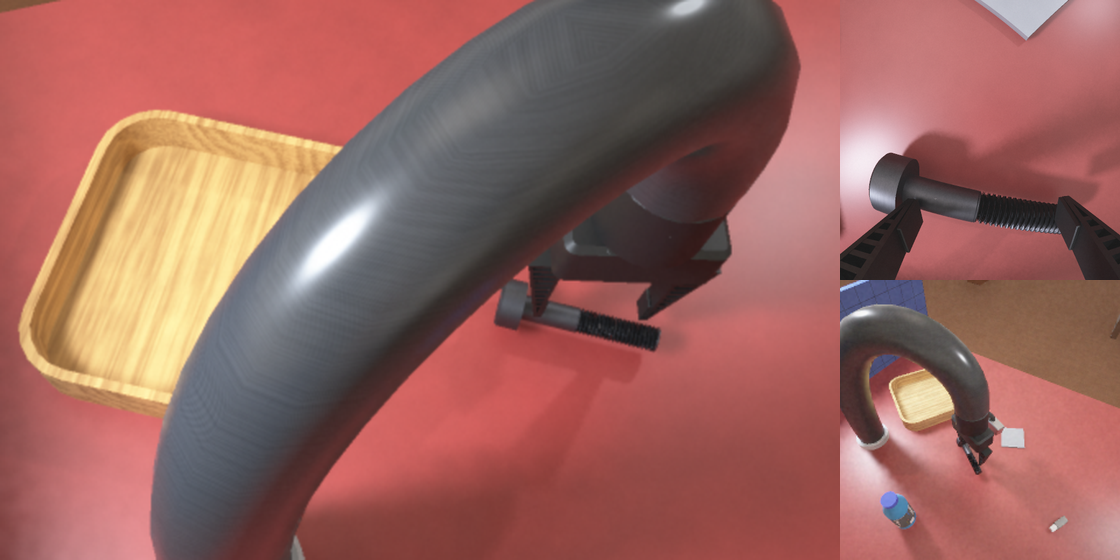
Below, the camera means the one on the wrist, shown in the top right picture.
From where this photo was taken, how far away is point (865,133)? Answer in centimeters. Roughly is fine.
around 12 centimeters
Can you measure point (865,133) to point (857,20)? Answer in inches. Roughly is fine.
around 3 inches
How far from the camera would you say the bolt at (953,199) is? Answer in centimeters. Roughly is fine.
around 9 centimeters
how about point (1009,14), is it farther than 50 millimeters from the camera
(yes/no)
yes
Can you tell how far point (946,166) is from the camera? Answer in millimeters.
around 119 millimeters
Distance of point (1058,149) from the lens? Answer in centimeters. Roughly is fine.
around 11 centimeters
